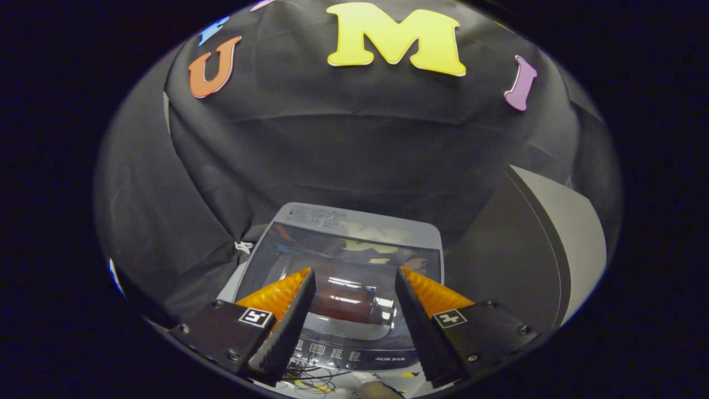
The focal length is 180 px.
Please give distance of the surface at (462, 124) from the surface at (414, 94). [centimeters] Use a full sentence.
Taking depth into account, the surface at (462, 124) and the surface at (414, 94) are 18.3 cm apart.
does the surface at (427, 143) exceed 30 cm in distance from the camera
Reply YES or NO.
YES
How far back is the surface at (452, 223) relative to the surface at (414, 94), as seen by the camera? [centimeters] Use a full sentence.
The difference in camera distance, the surface at (452, 223) minus the surface at (414, 94), is 39.1 cm.
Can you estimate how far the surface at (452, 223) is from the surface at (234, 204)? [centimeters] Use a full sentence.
The surface at (234, 204) and the surface at (452, 223) sit about 111.7 cm from each other.
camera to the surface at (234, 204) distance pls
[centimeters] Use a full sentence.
Measured from the camera, the surface at (234, 204) is 77.4 cm away.
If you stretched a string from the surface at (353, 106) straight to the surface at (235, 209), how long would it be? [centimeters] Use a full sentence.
The direct distance between the surface at (353, 106) and the surface at (235, 209) works out to 82.4 cm.
